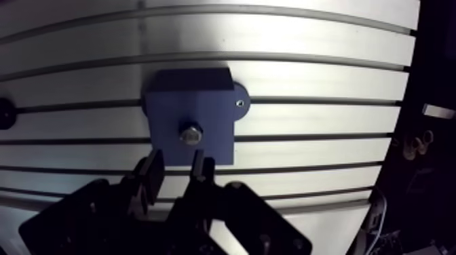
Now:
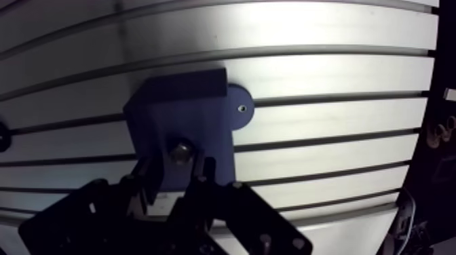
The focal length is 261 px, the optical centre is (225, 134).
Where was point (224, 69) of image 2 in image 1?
[228, 68]
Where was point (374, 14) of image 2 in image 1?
[359, 32]
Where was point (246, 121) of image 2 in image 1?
[242, 115]
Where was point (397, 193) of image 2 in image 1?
[370, 191]
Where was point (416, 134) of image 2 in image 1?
[389, 138]
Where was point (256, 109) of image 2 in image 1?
[251, 105]
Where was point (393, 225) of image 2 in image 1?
[366, 220]
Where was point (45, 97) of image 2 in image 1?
[58, 79]
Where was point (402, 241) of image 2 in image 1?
[373, 236]
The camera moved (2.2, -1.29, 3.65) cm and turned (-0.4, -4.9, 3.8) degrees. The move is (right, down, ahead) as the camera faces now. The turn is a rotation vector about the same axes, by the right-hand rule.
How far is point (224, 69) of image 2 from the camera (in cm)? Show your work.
Match in image 1: (228, 68)
Lens distortion: small
Without the rotation = (228, 68) rotated by (0.4, 4.9, -3.8) degrees = (246, 65)
Disparity in x = 246 - 224 = 22 px
Pixels from centre = 246 - 225 = 21 px
Depth = (focal length * move right - pixels from centre * move ahead) / disparity = (261 * 2.2 - 21 * 3.65) / 22 = (574.2 - 76.65) / 22 = 497.55 / 22 = 22.6 cm
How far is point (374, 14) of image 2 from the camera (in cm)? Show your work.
Match in image 1: (359, 32)
Lens distortion: too large to triangulate
Estimated depth: about 19.8 cm
